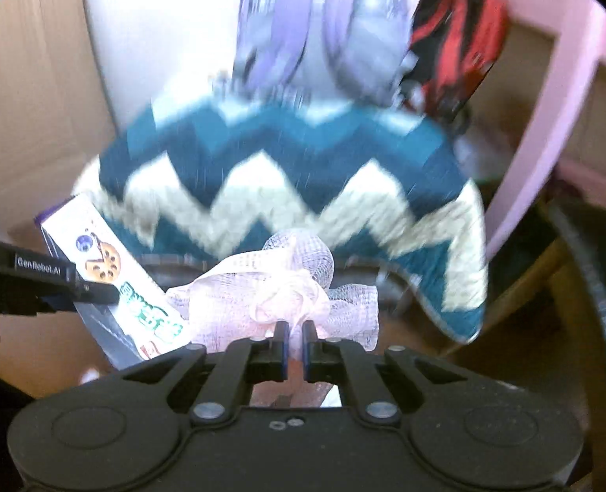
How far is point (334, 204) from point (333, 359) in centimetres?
29.3

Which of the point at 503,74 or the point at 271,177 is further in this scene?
the point at 503,74

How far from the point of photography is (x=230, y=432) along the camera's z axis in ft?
0.158

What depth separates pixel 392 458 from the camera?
4.1 cm

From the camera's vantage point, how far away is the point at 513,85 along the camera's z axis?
579 mm

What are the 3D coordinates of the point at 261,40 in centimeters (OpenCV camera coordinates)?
(-7.7, -39.3, 45.3)

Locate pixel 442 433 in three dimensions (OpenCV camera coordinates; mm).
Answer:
(28, 37, 44)

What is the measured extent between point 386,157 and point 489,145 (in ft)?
1.516

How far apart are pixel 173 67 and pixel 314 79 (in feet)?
1.523

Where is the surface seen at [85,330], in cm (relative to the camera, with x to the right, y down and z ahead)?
(-56.9, 21.5, 58.7)

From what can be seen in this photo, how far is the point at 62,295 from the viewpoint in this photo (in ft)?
0.673

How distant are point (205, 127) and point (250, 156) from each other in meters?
0.129

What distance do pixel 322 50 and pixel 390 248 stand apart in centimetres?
38.4

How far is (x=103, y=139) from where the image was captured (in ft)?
2.383

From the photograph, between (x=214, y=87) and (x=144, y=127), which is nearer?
(x=144, y=127)

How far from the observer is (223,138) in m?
0.411

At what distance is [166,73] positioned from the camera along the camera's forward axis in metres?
0.673

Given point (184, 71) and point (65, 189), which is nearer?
point (184, 71)

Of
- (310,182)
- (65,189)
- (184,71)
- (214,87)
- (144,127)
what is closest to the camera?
(310,182)

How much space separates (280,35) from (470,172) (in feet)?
1.563

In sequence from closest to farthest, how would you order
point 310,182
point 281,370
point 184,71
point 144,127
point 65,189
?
point 281,370
point 310,182
point 144,127
point 184,71
point 65,189

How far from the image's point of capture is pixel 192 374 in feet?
0.239

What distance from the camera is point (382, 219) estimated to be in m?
0.384
